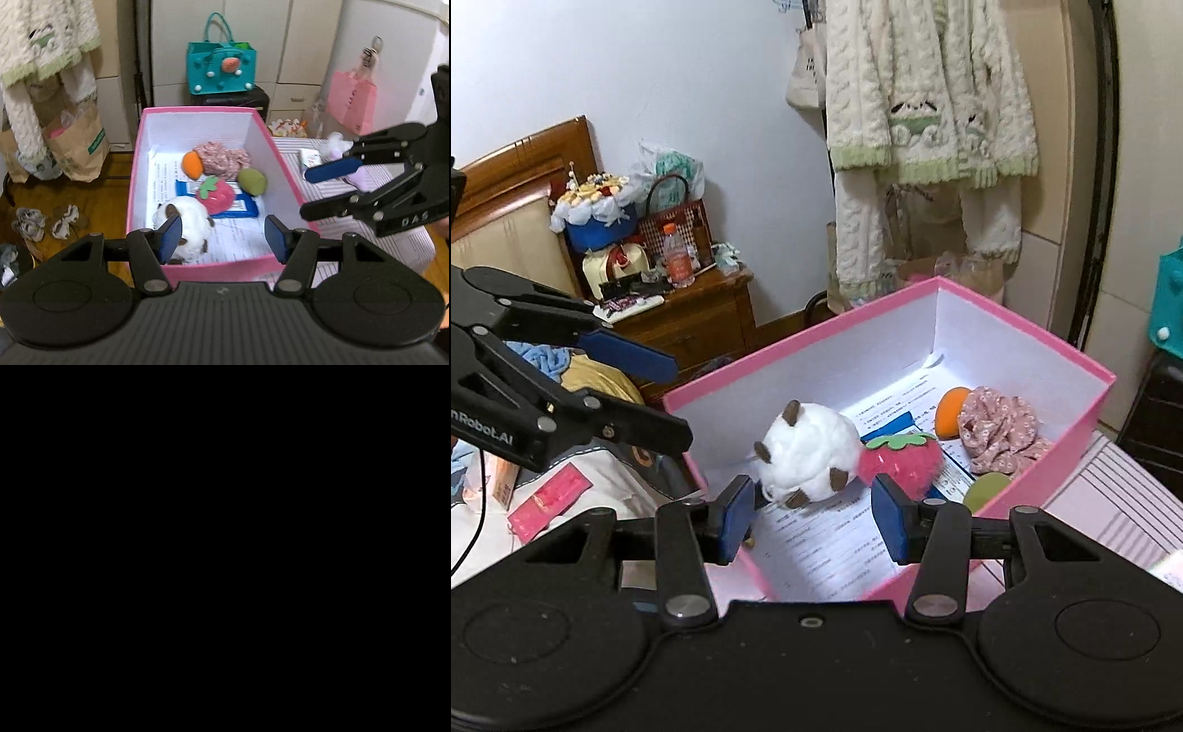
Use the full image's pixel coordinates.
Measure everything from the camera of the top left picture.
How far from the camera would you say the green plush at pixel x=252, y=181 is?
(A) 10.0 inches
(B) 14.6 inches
(B)

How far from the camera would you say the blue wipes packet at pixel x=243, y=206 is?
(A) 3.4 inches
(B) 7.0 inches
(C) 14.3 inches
(C)

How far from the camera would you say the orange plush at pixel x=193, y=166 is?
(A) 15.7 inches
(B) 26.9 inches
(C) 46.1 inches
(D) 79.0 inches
(A)

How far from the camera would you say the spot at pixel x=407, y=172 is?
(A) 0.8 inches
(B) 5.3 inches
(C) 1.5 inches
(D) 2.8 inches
(B)

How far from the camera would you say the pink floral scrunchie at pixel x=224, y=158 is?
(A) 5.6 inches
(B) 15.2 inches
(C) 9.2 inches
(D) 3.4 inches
(B)

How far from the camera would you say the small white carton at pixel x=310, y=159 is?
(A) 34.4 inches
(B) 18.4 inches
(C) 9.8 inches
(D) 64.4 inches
(B)

